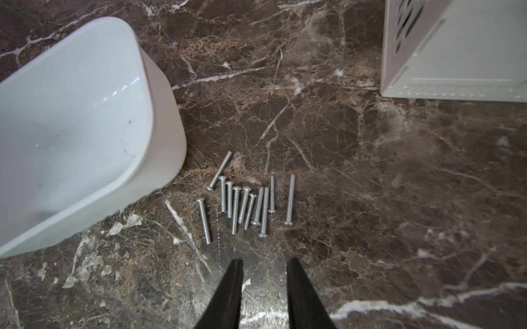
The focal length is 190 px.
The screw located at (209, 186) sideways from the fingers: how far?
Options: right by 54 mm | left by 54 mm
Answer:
left by 54 mm
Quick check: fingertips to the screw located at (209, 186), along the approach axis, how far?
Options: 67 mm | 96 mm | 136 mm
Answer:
96 mm
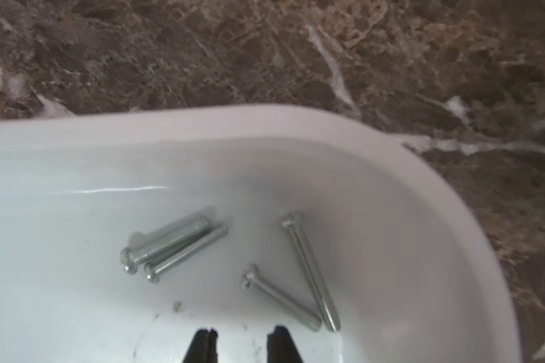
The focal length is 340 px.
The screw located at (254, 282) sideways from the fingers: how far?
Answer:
right by 6 mm
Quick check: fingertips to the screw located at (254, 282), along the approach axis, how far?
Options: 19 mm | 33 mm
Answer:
33 mm
